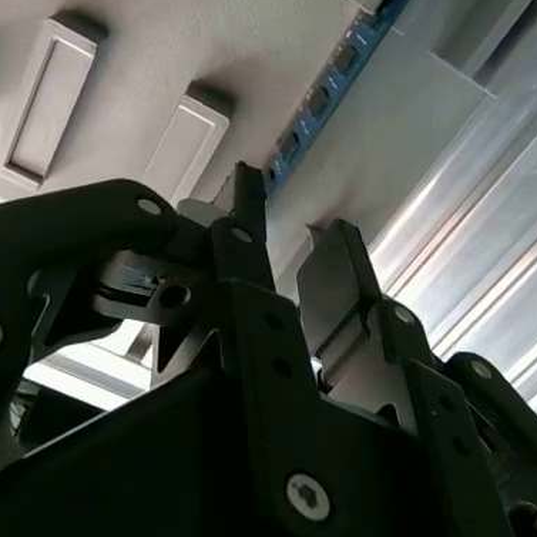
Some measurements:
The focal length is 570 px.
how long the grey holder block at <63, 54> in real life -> Approximately 0.060 m.
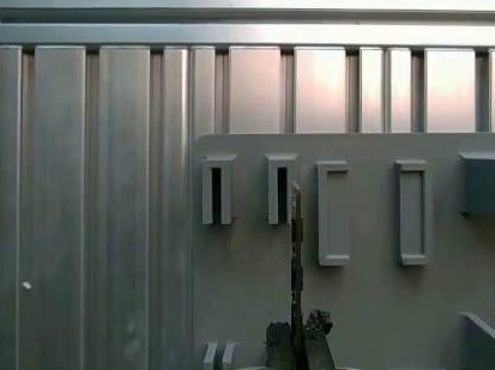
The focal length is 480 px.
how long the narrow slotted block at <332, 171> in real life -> Approximately 0.058 m.
